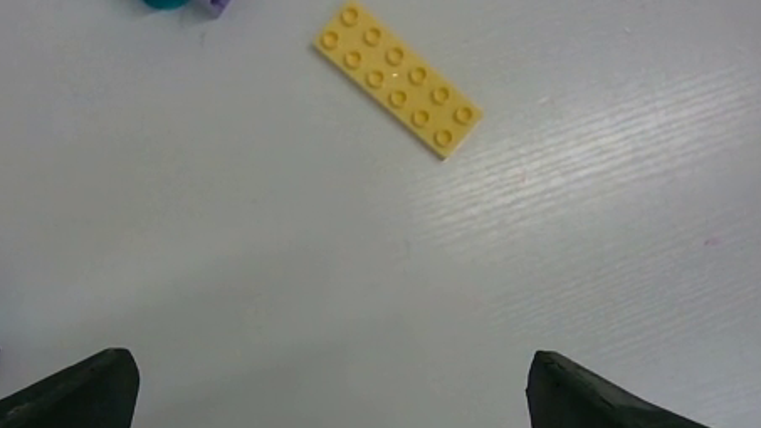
Is the yellow lego's width bigger than 2cm?

Yes.

Depth estimate for the yellow lego, please.

Approximately 35cm.

In the real world, how long is the yellow lego?

I'd say 9cm.

